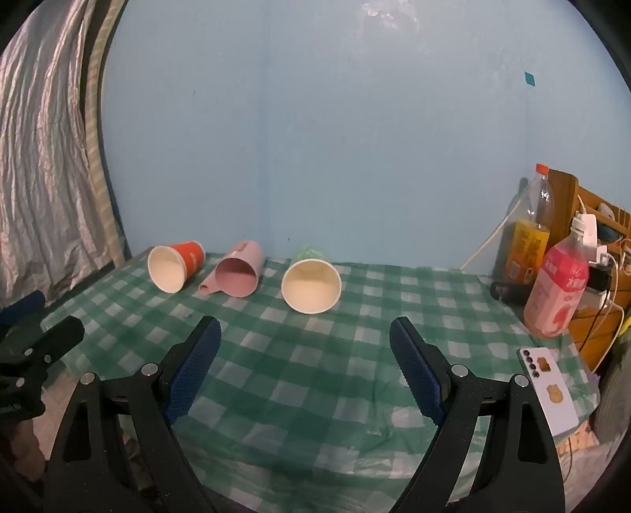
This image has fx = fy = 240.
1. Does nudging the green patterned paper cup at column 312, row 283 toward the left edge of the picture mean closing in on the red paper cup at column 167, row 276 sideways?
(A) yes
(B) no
(A)
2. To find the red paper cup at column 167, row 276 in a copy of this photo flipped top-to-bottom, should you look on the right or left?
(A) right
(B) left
(B)
